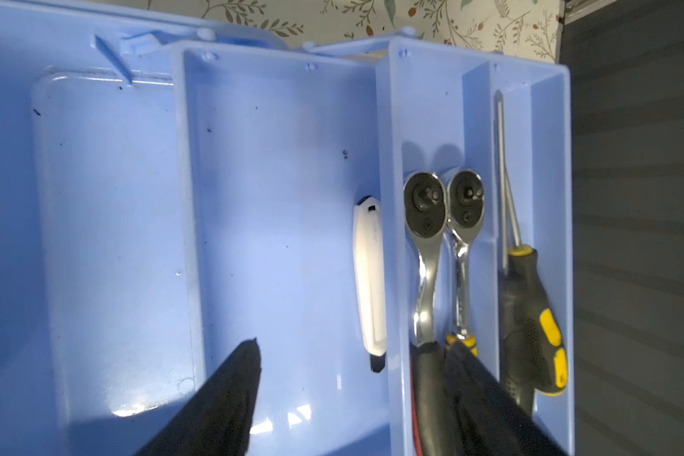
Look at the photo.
> Does the black-yellow screwdriver seen at (533, 353) appear on the right-hand side relative to the gripper?
Yes.
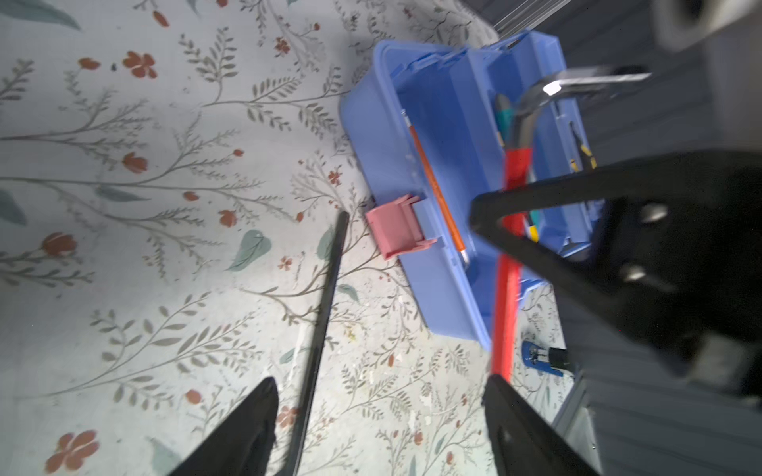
> Does the tool kit box seen at (440, 83) appear on the right-hand side relative to the gripper?
Yes.
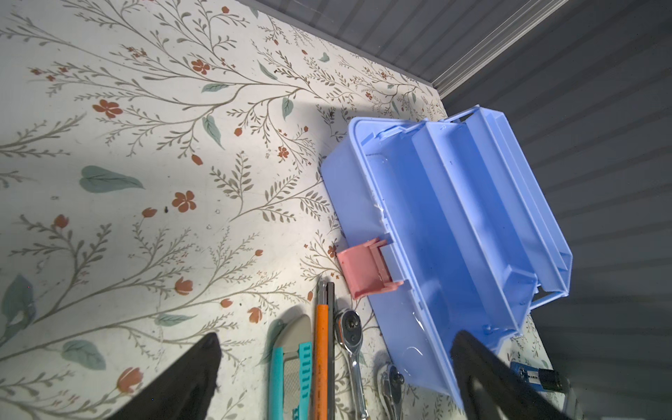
> Does the light blue tool box seen at (435, 187) appear on the right-hand side relative to the gripper?
Yes.
